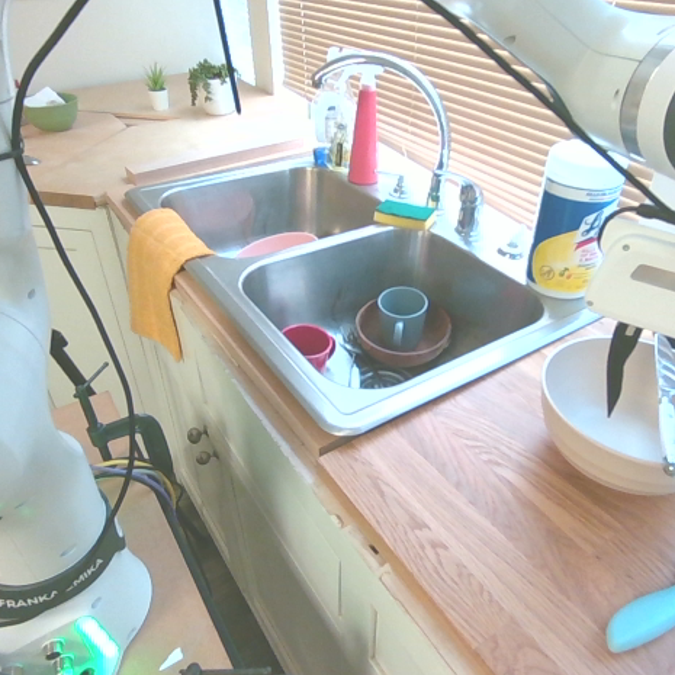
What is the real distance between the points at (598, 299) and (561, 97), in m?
0.165
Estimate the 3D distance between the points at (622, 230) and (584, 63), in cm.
13.2
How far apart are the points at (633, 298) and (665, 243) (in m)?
0.050
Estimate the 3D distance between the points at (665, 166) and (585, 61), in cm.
11.3
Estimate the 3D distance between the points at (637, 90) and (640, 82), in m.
0.005
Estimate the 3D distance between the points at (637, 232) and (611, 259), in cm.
2.7
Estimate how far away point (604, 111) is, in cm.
39.1
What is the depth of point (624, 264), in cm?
45.7
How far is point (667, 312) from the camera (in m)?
0.456
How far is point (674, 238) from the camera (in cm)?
44.0
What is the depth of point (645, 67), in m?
0.352
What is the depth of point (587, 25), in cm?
40.2
